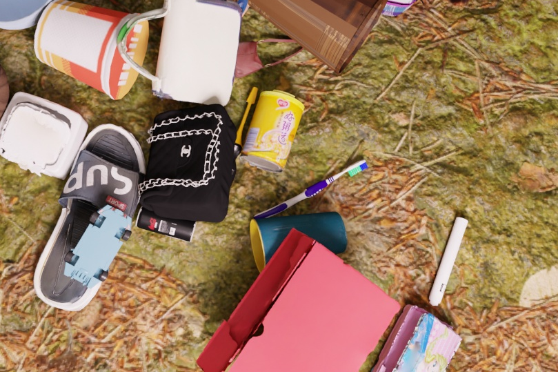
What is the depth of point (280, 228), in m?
0.84
